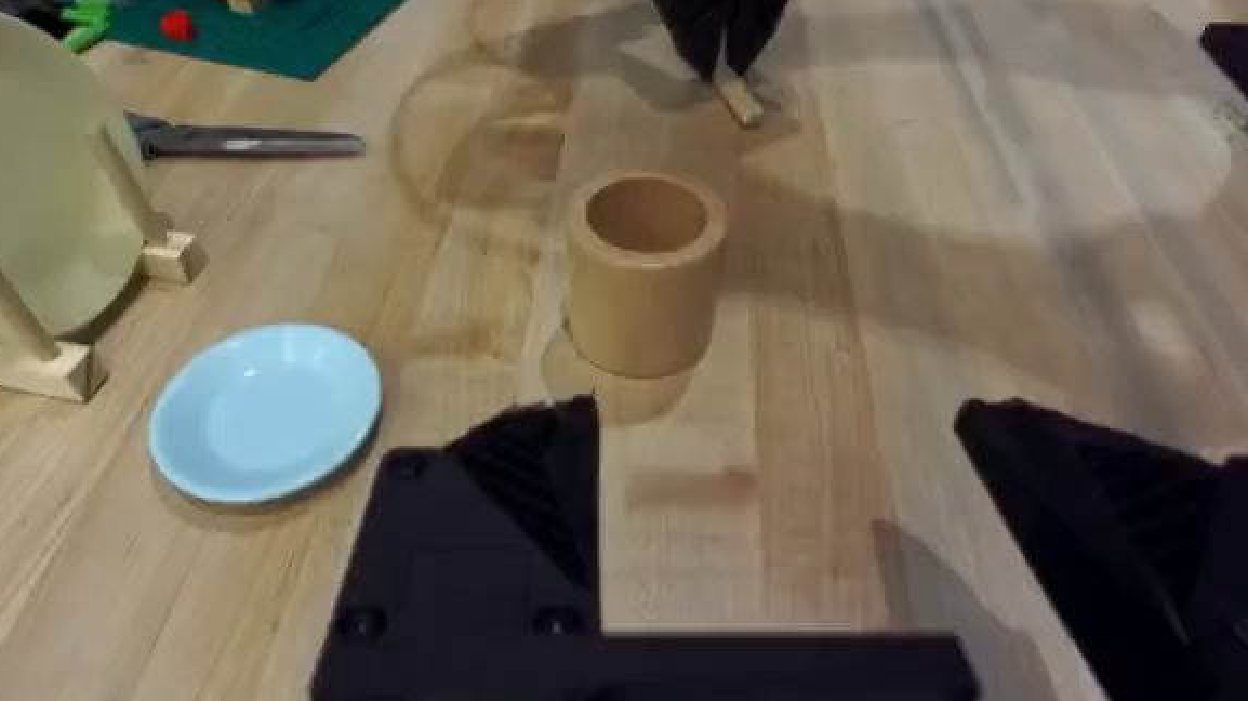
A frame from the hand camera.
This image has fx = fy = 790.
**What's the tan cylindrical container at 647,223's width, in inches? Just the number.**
2.1

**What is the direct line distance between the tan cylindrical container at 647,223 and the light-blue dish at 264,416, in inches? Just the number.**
6.2

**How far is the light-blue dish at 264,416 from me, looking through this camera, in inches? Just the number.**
11.2

